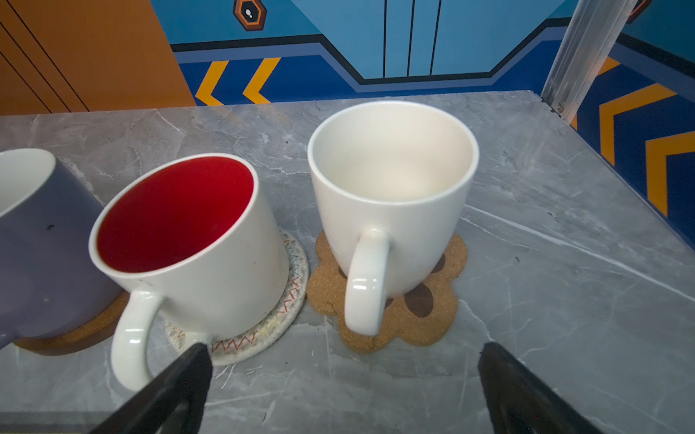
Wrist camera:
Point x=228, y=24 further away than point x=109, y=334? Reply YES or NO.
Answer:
YES
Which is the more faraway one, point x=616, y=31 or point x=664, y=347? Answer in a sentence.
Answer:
Point x=616, y=31 is further.
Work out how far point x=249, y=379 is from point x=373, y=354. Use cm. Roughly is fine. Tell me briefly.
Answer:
Best guess: 8 centimetres.
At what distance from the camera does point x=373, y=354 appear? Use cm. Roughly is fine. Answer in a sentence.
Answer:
That's 17 centimetres.
